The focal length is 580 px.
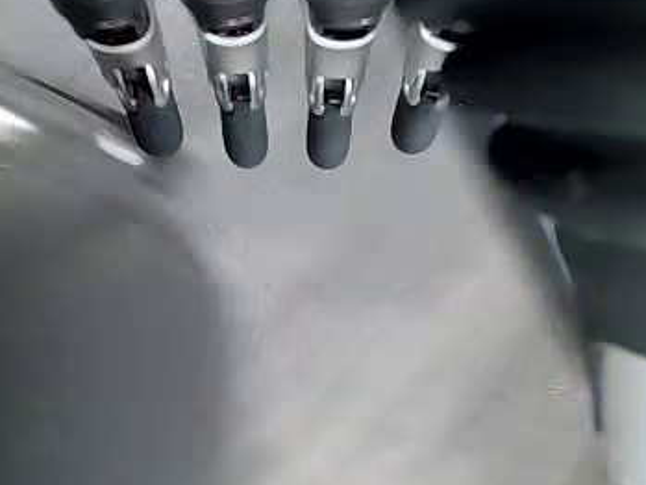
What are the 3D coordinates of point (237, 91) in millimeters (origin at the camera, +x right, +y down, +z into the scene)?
(-24, -43, 171)

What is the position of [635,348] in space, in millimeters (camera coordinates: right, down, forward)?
(40, 14, 74)

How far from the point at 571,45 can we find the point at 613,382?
0.048 metres

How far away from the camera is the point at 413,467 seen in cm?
110.9

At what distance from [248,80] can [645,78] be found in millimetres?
129

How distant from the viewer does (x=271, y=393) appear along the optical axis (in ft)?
2.833

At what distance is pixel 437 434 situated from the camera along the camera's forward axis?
1.135 m

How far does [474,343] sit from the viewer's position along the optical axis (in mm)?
1148

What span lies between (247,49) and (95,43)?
0.120 feet

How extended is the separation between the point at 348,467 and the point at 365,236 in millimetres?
417

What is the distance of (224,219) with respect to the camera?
2.493 ft

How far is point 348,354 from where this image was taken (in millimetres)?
945

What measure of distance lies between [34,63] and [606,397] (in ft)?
2.142

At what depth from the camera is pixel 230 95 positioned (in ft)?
0.568

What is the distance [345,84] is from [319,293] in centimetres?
72.4

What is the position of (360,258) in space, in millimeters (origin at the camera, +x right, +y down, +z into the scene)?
(59, 26, 919)

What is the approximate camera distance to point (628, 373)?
0.077m

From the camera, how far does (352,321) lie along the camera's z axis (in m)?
0.934
